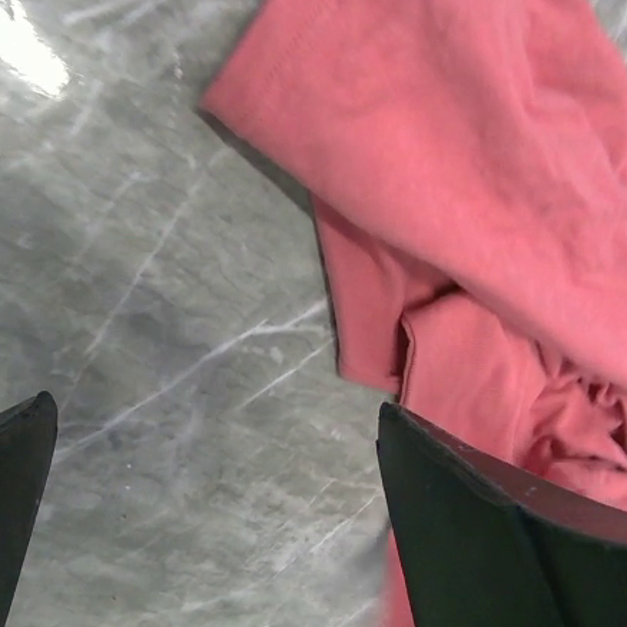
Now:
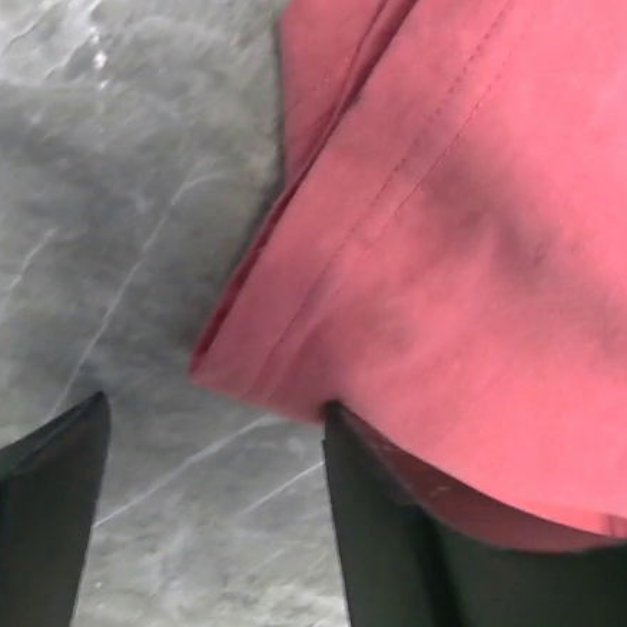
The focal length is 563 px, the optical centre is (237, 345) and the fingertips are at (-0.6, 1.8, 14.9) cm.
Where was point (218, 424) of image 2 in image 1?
[225, 329]
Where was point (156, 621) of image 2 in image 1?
[167, 508]
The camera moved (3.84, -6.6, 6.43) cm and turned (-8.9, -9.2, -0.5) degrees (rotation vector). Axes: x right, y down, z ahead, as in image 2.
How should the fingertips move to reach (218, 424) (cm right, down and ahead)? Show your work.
Match in image 1: (225, 329)
Lens distortion: small
Without the rotation = (225, 329) rotated by (8.9, 9.2, 0.5) degrees = (317, 240)
Parallax in y = 240 - 424 = -184 px
Pixels from centre = 240 - 345 = -105 px
Depth = (focal length * move down - pixels from centre * move ahead) / parallax = (563 * (-6.6) - (-105) * 6.43) / (-184) = (-3715.8 - (-675.15)) / (-184) = -3040.65 / (-184) = 16.5 cm
Right of the camera = (x - centre x) * depth / focal length = (218 - 237) * 16.5 / 563 = -0.6 cm
Down from the camera = (y - centre y) * depth / focal length = (424 - 345) * 16.5 / 563 = 2.3 cm
From the fingertips = (right, down, depth) - fingertips = (-0.6, 2.3, 16.5) - (-0.6, 1.8, 14.9) = (0.0, 0.5, 1.6) cm
Would the fingertips close on that exact spot? maybe
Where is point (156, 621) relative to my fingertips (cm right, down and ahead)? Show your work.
Match in image 1: (167, 508)
Lens distortion: small
Without the rotation = (167, 508) rotated by (8.9, 9.2, 0.5) degrees = (258, 415)
Parallax in y = 415 - 621 = -206 px
Pixels from centre = 415 - 345 = 70 px
Depth = (focal length * move down - pixels from centre * move ahead) / parallax = (563 * (-6.6) - 70 * 6.43) / (-206) = (-3715.8 - 450.1) / (-206) = -4165.9 / (-206) = 20.2 cm
Right of the camera = (x - centre x) * depth / focal length = (156 - 237) * 20.2 / 563 = -2.9 cm
Down from the camera = (y - centre y) * depth / focal length = (621 - 345) * 20.2 / 563 = 9.9 cm
From the fingertips = (right, down, depth) - fingertips = (-2.9, 9.9, 20.2) - (-0.6, 1.8, 14.9) = (-2.3, 8.1, 5.3) cm
Would the fingertips close on that exact spot? no
